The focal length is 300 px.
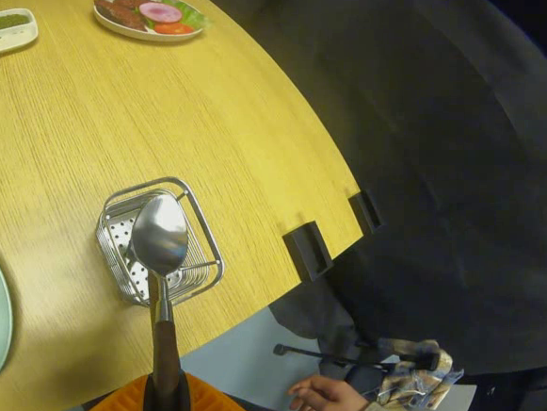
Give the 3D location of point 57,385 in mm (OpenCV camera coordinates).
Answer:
(-192, 195, 182)

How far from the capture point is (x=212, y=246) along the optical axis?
23.3 cm

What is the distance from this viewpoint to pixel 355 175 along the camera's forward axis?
698 millimetres

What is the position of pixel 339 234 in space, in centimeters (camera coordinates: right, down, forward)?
(11.5, 5.1, 51.1)

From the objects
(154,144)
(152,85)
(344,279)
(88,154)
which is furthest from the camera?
(344,279)

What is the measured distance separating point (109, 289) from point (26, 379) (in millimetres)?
141

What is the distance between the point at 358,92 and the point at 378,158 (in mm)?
169

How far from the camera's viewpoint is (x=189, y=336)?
0.29 metres

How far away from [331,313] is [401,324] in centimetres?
48.8

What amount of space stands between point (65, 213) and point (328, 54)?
625 millimetres

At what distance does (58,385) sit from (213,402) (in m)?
0.22

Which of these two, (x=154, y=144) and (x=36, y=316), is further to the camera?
(x=154, y=144)

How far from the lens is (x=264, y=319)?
48.39 inches

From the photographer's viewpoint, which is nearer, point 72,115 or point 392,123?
point 72,115

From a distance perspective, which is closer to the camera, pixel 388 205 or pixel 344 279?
pixel 388 205

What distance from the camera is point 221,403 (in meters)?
0.09

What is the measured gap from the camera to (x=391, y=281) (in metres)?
0.94

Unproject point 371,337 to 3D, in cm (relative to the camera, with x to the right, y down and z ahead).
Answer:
(54.6, 70.3, 133.9)

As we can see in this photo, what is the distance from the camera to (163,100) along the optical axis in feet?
1.29

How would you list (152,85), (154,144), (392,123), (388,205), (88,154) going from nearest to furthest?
(88,154) < (154,144) < (152,85) < (392,123) < (388,205)

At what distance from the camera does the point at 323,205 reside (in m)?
0.51

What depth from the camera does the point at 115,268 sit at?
24.7 centimetres

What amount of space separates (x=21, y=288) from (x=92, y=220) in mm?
112
